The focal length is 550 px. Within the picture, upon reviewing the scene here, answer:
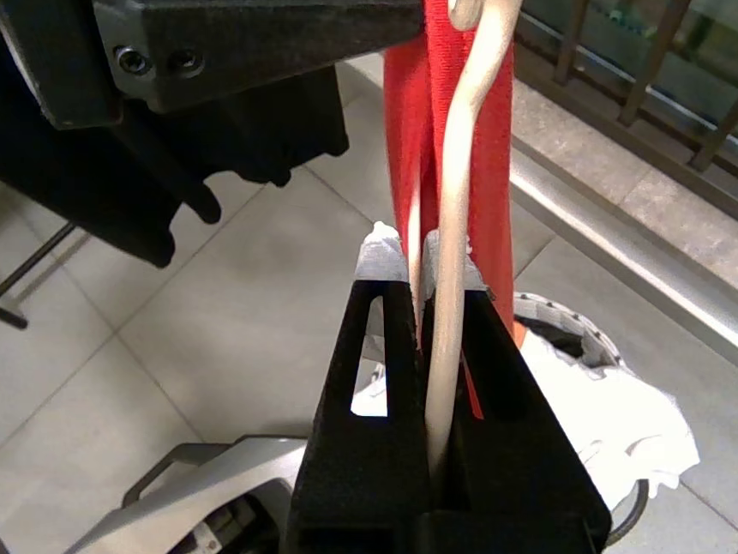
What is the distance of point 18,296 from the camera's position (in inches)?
56.16

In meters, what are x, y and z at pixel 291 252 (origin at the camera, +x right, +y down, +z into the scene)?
(-0.180, -0.057, 1.281)

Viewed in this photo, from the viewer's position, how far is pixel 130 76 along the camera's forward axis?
0.134m

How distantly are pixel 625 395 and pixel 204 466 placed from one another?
2.189 ft

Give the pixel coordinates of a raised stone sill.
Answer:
(680, 240)

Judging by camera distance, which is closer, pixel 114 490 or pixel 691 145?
pixel 691 145

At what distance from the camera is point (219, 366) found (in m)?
1.240

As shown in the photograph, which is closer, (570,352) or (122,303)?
(570,352)

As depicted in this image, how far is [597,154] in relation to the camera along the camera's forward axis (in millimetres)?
951

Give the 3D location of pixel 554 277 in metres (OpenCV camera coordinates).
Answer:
(0.383, 0.000, 1.157)

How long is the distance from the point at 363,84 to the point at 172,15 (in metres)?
1.357

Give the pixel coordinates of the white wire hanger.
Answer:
(453, 213)

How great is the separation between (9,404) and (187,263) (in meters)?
0.557

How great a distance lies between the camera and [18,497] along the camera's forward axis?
4.162 feet

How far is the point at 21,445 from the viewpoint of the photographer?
130.5cm

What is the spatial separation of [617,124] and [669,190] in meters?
0.137

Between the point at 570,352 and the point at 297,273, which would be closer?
the point at 570,352

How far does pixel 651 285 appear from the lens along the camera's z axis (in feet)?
3.514

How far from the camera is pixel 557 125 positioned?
0.987m
